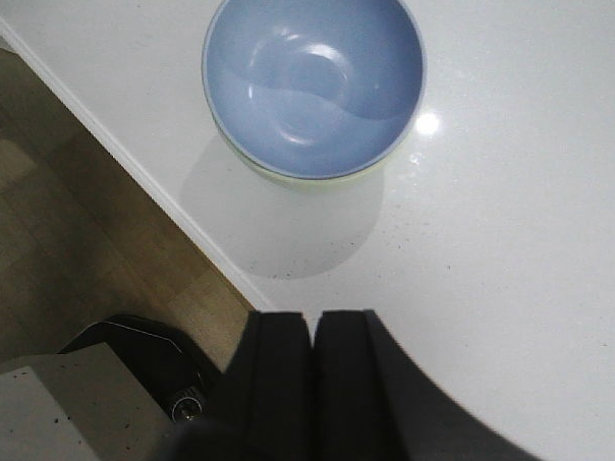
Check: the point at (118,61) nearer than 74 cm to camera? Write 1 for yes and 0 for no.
1
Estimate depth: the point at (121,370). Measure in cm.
It's about 82.9 cm away.
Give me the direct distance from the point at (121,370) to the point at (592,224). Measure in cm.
They're about 73.0 cm apart.
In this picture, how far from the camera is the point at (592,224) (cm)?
About 35.1 cm.
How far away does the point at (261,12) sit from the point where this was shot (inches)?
The point at (261,12) sits about 12.6 in away.
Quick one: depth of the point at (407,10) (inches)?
11.9 in.
